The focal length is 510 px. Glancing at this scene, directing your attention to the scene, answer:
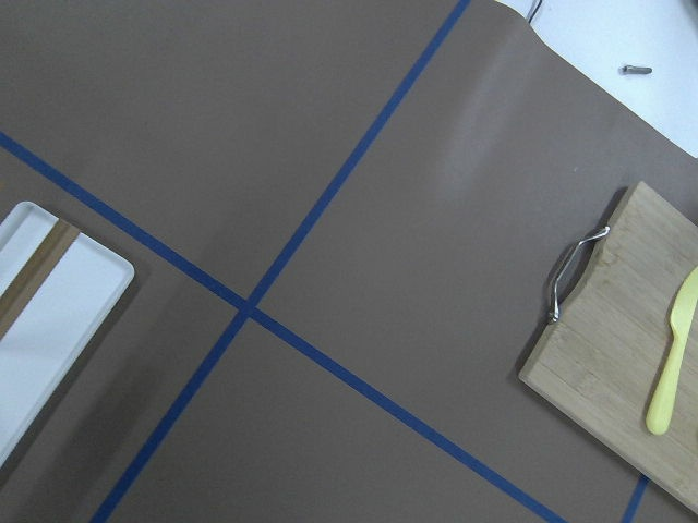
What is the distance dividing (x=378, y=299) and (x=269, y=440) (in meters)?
0.153

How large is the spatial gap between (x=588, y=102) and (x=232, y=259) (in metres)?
0.401

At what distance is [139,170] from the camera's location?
0.436 m

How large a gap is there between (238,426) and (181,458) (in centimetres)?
5.0

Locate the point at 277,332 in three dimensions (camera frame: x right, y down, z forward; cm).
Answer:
(-6.2, 5.9, 43.8)

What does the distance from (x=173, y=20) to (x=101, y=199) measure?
0.179m

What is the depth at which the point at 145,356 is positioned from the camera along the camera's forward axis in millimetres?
415

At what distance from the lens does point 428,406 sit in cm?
45.3

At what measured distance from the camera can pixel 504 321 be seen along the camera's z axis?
47.9 cm

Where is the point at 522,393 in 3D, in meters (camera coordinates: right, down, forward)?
(0.161, 0.121, 0.472)

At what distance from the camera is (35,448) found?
0.390 metres

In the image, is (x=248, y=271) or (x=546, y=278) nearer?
(x=248, y=271)

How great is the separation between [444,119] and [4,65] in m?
0.393

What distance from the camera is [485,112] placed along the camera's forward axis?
50.8cm

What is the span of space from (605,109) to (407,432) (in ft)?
1.287

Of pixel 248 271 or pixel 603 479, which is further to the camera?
pixel 603 479

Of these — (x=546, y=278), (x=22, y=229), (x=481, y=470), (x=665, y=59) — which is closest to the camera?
(x=22, y=229)

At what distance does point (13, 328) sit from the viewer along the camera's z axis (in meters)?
0.398

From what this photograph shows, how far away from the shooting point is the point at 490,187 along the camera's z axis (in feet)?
1.630

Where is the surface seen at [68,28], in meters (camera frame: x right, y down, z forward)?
(-0.246, -0.207, 0.442)

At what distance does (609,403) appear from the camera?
47.0 centimetres

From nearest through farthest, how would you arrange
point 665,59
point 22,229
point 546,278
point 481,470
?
1. point 22,229
2. point 481,470
3. point 546,278
4. point 665,59

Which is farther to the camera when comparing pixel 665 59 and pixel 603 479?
pixel 665 59
